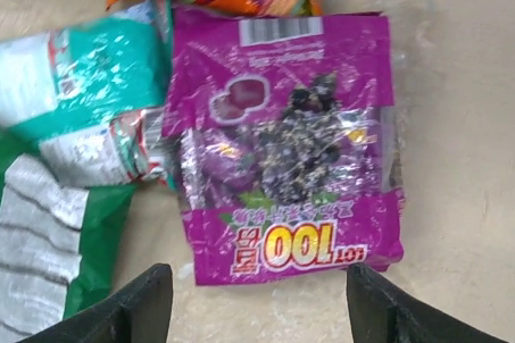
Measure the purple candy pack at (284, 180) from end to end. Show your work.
Real span ≈ 15.1 cm
Edge pixels: (271, 19), (292, 275)
Span in pixels = sqrt((292 - 271)^2 + (275 - 19)^2) = 257 px
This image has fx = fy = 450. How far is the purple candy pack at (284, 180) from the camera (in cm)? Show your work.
Depth = focal length * real span / span in pixels = 450 * 15.1 / 257 = 26.4 cm
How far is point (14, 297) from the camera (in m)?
0.315
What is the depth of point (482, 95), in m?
0.306
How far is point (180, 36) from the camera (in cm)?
26.8
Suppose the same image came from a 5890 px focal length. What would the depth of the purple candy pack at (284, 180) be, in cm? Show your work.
Depth = focal length * real span / span in pixels = 5890 * 15.1 / 257 = 346.1 cm
